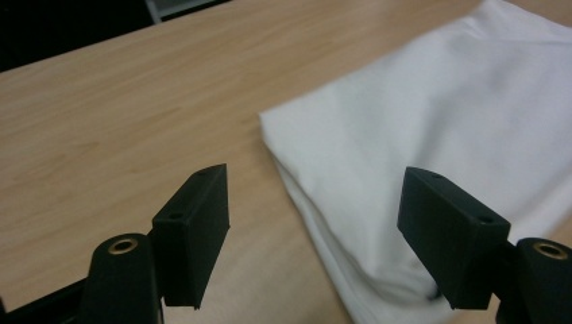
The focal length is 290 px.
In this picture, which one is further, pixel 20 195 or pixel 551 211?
pixel 20 195

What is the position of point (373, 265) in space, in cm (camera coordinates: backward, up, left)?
(-15.2, -5.3, -4.5)

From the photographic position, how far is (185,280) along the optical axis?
71 mm

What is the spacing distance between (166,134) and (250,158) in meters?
0.08

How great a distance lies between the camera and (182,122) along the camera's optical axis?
0.25 metres

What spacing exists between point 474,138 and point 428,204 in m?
0.16

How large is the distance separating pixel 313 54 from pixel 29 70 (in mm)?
321

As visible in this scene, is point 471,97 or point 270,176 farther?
point 471,97

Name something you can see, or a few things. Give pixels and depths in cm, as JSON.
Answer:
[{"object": "folded white cloth", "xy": [432, 127], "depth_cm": 21.8}]

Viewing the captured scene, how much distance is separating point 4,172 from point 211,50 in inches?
8.46

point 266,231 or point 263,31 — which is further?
point 263,31

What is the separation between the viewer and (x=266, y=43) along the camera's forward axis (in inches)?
12.91

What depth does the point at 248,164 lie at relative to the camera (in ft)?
0.69

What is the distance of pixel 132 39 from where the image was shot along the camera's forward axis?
14.30 inches

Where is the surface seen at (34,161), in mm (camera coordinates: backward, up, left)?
(-231, 1, 200)

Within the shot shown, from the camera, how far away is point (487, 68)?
0.26 meters

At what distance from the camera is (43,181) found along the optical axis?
8.51 inches

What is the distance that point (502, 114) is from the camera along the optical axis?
22.1 cm
